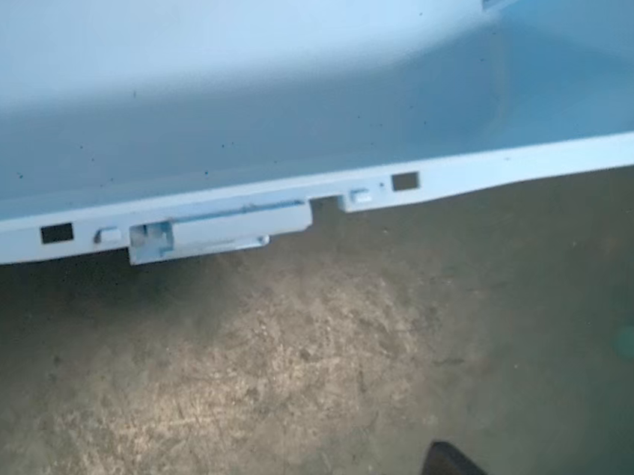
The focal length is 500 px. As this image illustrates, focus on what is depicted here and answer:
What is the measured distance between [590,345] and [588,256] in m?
0.032

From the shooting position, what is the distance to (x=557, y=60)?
197 mm

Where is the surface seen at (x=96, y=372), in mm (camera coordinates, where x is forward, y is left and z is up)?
(166, 77, -45)

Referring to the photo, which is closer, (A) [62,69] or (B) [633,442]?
(A) [62,69]

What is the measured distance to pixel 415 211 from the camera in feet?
0.673

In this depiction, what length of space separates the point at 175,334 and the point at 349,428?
7.3cm

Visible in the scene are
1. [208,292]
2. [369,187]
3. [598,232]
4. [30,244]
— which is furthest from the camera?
[598,232]

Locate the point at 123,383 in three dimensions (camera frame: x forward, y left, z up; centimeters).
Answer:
(17.0, 6.8, -4.9)

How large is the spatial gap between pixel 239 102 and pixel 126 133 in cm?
4.2

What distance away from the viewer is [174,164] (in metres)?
0.170

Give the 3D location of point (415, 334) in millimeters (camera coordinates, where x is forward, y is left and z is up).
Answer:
(209, -33, -33)

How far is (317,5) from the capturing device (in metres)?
0.185

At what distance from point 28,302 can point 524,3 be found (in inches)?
7.96

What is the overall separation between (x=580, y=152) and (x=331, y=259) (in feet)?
0.263

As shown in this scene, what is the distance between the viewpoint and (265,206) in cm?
12.1

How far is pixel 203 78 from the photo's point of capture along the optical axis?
17.2cm

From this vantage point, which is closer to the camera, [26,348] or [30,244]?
[30,244]

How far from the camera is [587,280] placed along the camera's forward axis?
233mm

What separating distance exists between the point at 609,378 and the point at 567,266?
0.045 metres

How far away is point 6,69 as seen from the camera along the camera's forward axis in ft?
0.481

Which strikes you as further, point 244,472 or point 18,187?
point 244,472

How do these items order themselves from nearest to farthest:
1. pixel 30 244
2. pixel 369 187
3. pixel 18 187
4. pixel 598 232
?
pixel 30 244
pixel 369 187
pixel 18 187
pixel 598 232

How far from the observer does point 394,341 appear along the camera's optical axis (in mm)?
206
